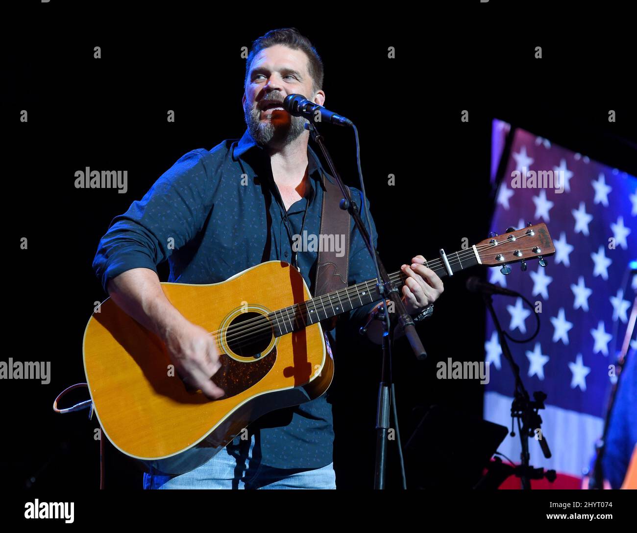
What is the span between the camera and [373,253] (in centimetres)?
229

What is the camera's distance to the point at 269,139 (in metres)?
3.06

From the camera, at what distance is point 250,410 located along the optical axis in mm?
2523

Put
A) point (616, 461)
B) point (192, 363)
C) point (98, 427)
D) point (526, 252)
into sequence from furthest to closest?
1. point (616, 461)
2. point (98, 427)
3. point (526, 252)
4. point (192, 363)

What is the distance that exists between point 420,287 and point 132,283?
122 centimetres

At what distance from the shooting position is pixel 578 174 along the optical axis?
5.84 m

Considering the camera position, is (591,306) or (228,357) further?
(591,306)

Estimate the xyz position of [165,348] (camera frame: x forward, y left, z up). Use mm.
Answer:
(2529, 645, -347)

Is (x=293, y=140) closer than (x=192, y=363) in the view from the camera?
No

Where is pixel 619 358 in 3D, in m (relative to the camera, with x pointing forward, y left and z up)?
(5.70, -2.86, -0.87)

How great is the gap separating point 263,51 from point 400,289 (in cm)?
146

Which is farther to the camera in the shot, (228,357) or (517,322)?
(517,322)

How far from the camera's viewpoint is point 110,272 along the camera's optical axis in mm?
2408

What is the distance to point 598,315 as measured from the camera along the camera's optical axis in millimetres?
5738

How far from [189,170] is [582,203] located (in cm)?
434

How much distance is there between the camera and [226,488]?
249cm

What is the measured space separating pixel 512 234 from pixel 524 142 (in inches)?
121

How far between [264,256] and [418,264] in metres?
0.72

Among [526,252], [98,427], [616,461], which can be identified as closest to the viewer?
[526,252]

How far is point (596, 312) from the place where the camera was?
574cm

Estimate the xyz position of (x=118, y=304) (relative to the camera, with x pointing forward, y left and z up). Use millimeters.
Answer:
(2506, 835, -159)

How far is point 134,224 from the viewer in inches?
102

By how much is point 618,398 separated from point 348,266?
3932 millimetres
